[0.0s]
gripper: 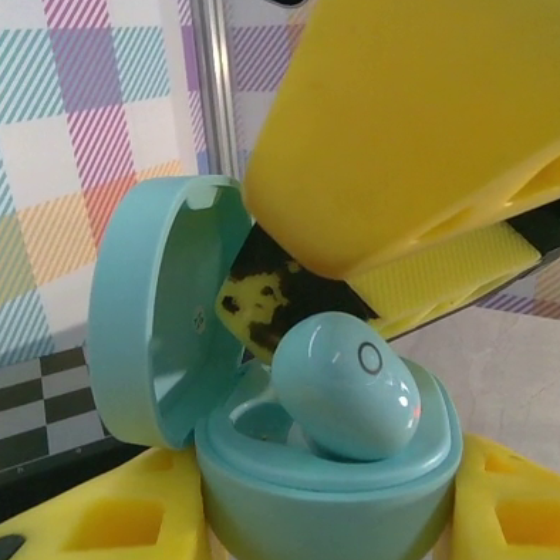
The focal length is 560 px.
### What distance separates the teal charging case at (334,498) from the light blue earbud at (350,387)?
1.3 cm

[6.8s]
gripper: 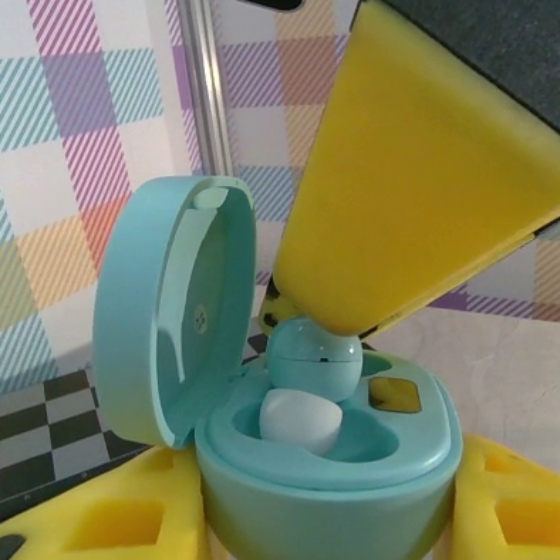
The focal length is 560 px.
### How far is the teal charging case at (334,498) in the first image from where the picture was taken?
6.5 cm

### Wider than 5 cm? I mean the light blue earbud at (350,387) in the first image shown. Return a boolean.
False

